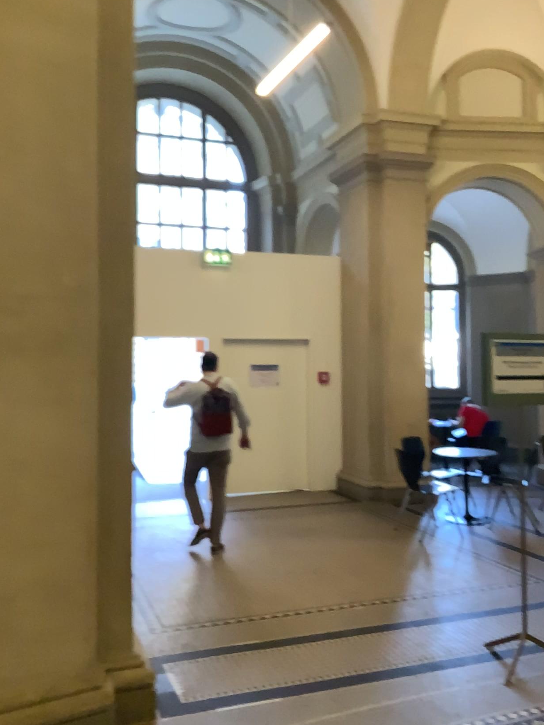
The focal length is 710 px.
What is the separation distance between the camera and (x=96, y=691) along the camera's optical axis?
3.25 meters

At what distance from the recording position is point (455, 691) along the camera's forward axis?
3.58 meters

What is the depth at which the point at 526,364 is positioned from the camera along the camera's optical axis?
4087mm

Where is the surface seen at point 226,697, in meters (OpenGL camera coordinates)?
(-0.22, -1.63, -3.55)

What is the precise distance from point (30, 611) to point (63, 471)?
591 millimetres

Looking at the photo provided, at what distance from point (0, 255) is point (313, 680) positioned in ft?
8.45

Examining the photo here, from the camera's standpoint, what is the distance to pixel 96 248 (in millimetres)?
3342

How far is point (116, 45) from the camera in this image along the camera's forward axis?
3.42m

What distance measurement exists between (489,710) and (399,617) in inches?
45.9

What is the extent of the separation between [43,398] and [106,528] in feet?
2.29

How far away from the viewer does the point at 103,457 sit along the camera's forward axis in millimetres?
3381

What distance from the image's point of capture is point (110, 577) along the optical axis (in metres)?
3.40

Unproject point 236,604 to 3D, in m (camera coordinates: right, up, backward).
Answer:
(-0.23, -1.60, -4.81)

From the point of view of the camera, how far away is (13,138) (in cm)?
305

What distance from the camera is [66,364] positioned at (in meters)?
3.21

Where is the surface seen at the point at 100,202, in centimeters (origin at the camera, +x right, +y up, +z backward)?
(-81, 76, -335)

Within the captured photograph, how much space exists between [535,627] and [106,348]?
3017 mm
